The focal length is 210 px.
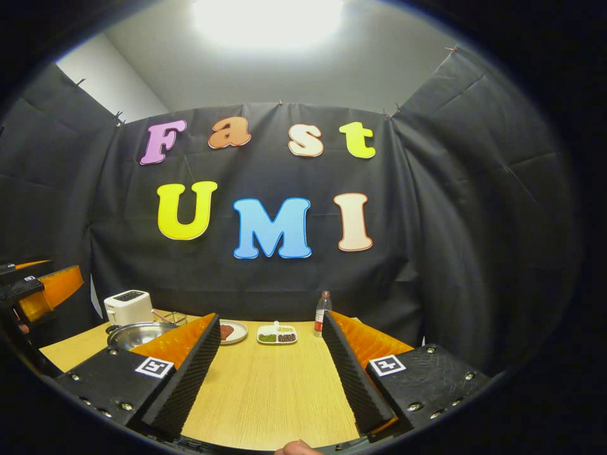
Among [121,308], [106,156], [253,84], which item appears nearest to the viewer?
[121,308]

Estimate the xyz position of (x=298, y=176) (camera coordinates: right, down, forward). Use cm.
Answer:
(-2.0, -27.0, 92.2)

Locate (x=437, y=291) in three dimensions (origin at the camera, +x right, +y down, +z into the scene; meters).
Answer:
(0.587, 0.296, 0.691)

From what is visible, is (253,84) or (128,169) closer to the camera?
(128,169)

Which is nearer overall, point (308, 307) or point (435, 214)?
point (435, 214)

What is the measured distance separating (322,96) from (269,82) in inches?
23.76

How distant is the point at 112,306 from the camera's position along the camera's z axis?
42.1cm

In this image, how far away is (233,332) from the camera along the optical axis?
0.695 meters

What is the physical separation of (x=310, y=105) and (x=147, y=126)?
3.475 ft

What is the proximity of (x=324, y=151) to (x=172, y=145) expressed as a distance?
2.727 feet

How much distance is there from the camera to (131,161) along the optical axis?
810 millimetres

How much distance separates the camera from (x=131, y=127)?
0.836 meters

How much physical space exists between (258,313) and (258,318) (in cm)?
3.2

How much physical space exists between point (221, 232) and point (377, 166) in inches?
34.16

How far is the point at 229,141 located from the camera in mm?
907

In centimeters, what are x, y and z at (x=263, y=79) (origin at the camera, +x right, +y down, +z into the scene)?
(-32.7, -182.4, 160.1)

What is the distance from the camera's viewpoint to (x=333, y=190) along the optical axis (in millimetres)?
932

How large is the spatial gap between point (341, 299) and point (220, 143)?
1.063 meters

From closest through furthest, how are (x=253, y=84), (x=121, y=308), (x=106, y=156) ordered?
(x=121, y=308), (x=106, y=156), (x=253, y=84)

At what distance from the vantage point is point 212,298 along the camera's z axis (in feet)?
2.725

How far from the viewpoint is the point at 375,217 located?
93.7 centimetres

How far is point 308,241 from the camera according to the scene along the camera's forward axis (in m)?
0.900
